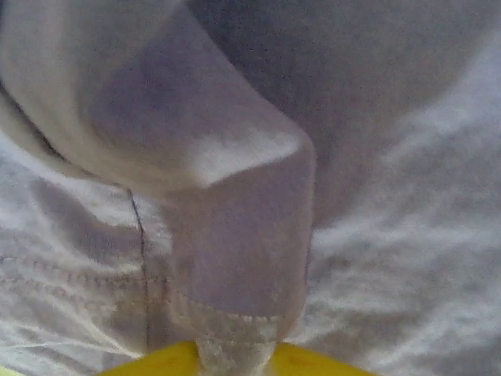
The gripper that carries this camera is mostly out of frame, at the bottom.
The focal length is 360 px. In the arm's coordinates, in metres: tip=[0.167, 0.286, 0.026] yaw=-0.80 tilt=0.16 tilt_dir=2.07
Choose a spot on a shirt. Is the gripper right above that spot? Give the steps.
Shirt: at (415, 260)
Spot straight below the gripper: (231, 360)
Error right in the image ≈ 0.043 m
Error up in the image ≈ 0.026 m
Image right, in the arm's axes = (cos(yaw), sin(yaw)) = (cos(-0.80), sin(-0.80)) = (0.697, -0.717)
Image up, in the arm's axes = (-sin(yaw), cos(yaw)) = (0.717, 0.697)
Move = error right × image right + error up × image up = 0.043 × (0.697, -0.717) + 0.026 × (0.717, 0.697) = (0.049, -0.013) m
Target = tip + move = (0.167, 0.286) + (0.049, -0.013) = (0.216, 0.273) m
Length of the move = √(0.049² + (-0.013)²) = 0.051 m
Lined up (within 0.02 m)? 0.051 ≥ 0.02, so no
